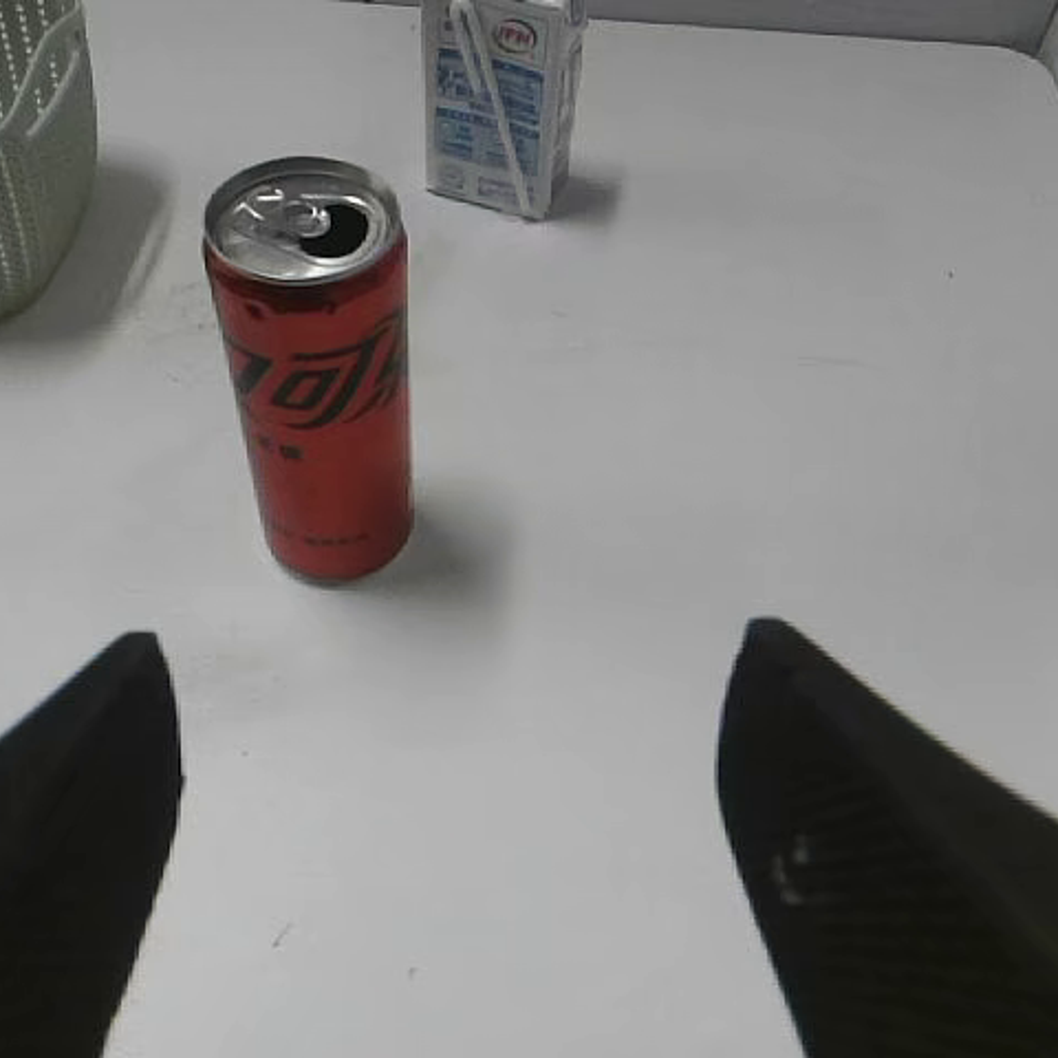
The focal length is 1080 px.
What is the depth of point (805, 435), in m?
0.42
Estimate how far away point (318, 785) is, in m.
0.33
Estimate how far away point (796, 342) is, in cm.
45.6
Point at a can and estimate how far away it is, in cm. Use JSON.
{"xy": [303, 232], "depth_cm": 27.9}
